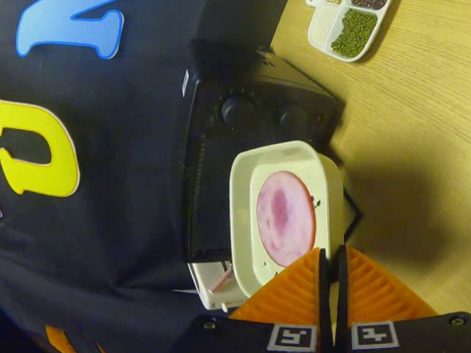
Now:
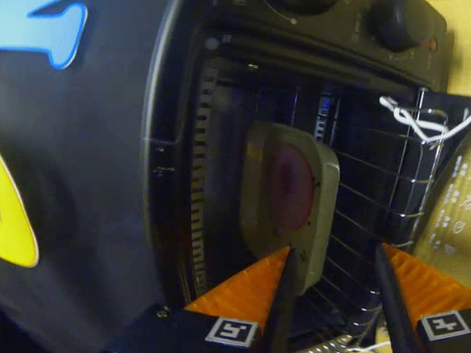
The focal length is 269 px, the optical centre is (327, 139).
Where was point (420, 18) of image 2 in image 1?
[298, 115]
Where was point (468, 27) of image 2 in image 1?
[352, 104]
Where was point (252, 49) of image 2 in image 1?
[209, 140]
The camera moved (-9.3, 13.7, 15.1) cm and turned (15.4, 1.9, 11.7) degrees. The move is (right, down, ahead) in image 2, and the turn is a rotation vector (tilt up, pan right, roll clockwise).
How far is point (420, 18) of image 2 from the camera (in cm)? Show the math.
Match in image 1: (298, 115)
Lens distortion: too large to triangulate
Depth by eye ≈ 13.8 cm
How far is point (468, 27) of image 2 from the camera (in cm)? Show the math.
Match in image 1: (352, 104)
Lens distortion: too large to triangulate
Depth by eye ≈ 17.7 cm
